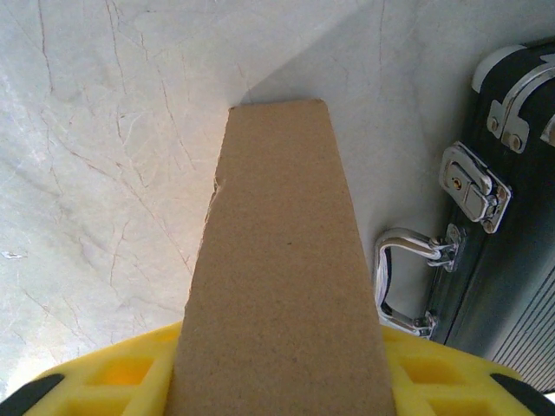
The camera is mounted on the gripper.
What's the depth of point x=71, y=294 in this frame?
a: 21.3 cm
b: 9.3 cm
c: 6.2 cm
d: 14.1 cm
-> a
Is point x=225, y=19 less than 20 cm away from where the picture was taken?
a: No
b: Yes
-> b
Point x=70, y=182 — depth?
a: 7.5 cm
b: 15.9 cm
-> b
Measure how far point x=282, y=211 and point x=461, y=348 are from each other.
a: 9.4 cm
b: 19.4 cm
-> b
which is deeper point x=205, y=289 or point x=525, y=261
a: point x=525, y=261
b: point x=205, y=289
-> a
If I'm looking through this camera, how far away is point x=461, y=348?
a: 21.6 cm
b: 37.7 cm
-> a
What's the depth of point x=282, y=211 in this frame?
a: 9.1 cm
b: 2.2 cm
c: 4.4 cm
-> a
